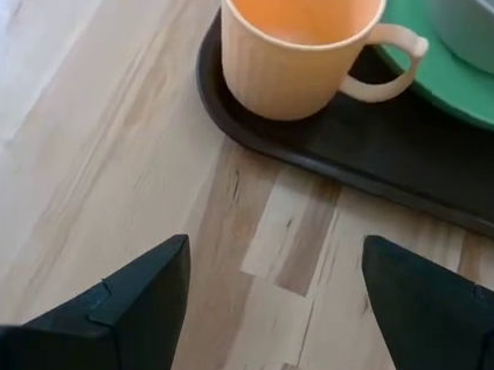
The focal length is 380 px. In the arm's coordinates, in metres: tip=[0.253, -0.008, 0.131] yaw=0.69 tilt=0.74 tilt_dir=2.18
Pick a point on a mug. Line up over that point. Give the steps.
Mug: at (300, 25)
Where the gripper would land: (251, 302)
Gap right in the picture: about 0.033 m
Gap up in the picture: about 0.183 m
Picture right, in the arm's axes = (cos(yaw), sin(yaw)) = (cos(0.69), sin(0.69)) = (0.771, 0.637)
Picture up, in the arm's axes = (-sin(yaw), cos(yaw)) = (-0.637, 0.771)
Move = gap right * picture right + gap up * picture up = 0.033 * (0.771, 0.637) + 0.183 * (-0.637, 0.771) = (-0.091, 0.162) m
Target = tip + move = (0.253, -0.008) + (-0.091, 0.162) = (0.162, 0.154) m
Distance to move = sqrt((-0.091)^2 + 0.162^2) = 0.186 m
Lined up to begin with (within 0.02 m)? 0.186 >= 0.02, so no
